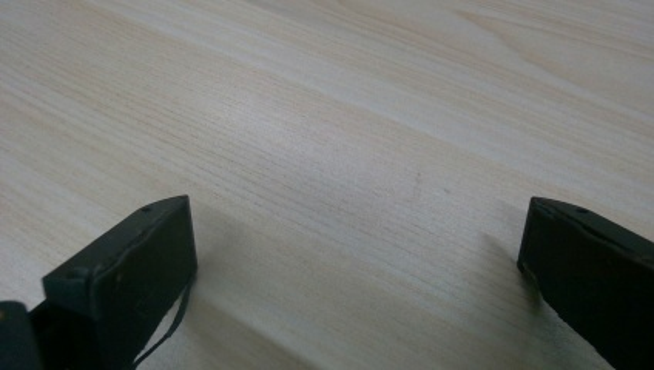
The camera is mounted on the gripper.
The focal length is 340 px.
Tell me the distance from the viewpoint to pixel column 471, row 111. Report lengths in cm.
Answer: Close to 12.3 centimeters.
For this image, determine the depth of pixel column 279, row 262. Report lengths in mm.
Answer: About 99 millimeters from the camera.
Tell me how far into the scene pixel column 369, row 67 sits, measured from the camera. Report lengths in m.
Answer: It's about 0.133 meters away.
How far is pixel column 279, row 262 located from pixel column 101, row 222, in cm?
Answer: I get 5.9 centimeters.
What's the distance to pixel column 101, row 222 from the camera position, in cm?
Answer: Roughly 10.5 centimeters.
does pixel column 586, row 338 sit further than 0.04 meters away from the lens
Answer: Yes.
